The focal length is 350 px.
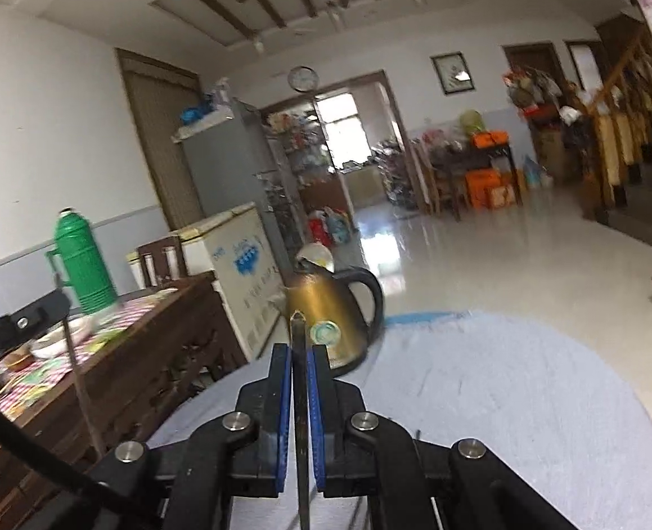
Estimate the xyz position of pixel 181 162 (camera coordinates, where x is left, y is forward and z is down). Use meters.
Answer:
(1.301, 2.863, -0.943)

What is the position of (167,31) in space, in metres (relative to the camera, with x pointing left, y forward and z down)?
(1.411, 2.416, -2.177)

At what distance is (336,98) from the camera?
448.8 cm

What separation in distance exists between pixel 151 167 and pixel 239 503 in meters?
2.615

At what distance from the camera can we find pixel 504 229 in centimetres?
300.5

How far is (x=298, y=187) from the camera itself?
14.878 ft

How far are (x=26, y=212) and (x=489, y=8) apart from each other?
561.1 centimetres

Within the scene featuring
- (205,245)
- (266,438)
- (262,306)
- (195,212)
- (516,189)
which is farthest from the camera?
(516,189)

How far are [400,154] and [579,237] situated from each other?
9.659 feet

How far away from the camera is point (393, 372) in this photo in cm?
62.0

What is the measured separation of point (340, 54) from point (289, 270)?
3079 mm

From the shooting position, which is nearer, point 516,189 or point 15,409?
point 15,409

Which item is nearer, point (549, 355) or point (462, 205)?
point (549, 355)

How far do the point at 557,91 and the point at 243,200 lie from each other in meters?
4.696

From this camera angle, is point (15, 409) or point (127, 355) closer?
point (15, 409)

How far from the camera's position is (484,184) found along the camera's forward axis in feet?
12.476

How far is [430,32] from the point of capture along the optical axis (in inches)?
149.04

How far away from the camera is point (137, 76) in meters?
2.356

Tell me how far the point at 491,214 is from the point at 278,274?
8.123 feet

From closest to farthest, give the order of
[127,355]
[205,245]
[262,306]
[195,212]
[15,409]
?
[15,409]
[127,355]
[205,245]
[262,306]
[195,212]

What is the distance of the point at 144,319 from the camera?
0.713 metres

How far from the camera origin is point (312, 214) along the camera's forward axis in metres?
4.411

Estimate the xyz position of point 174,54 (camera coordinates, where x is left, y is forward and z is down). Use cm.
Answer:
(155.7, 290.4, -223.9)
